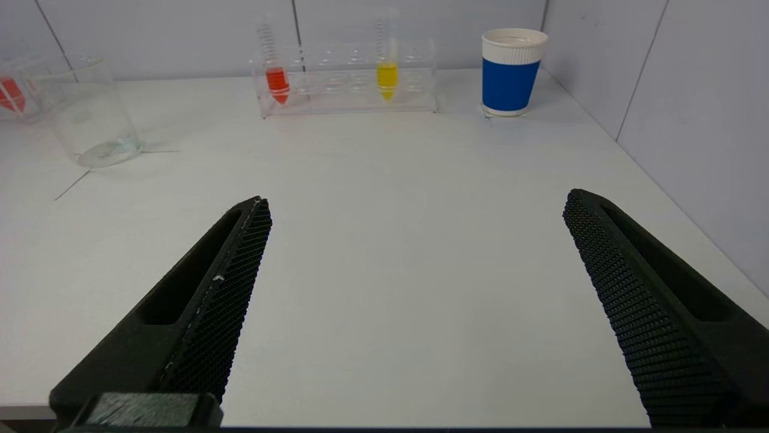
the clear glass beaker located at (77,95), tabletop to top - 10 cm
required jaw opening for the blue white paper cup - 6 cm
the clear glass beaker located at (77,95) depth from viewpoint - 39 cm
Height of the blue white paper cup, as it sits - 9 cm
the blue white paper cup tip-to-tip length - 11 cm
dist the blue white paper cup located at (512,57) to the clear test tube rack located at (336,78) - 29 cm
